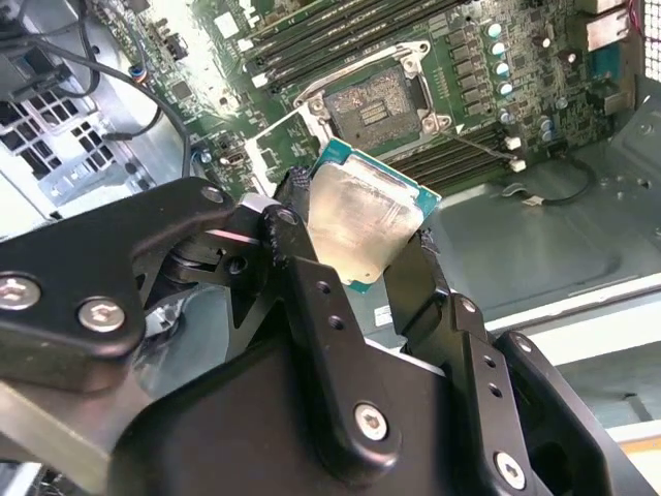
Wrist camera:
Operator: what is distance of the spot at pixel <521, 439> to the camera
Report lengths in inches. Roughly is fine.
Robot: The spot at pixel <521, 439> sits about 3in away.
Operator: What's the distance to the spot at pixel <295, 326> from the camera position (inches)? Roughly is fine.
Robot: It's 3in away.
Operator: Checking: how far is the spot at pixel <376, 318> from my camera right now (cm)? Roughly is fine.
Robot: 27cm, roughly.
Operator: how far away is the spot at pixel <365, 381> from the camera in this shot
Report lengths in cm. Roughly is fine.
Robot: Maybe 7cm.
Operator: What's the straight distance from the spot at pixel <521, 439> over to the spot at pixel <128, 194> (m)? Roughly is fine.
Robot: Roughly 0.25m in a straight line.
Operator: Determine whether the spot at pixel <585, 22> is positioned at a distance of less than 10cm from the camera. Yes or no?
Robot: no
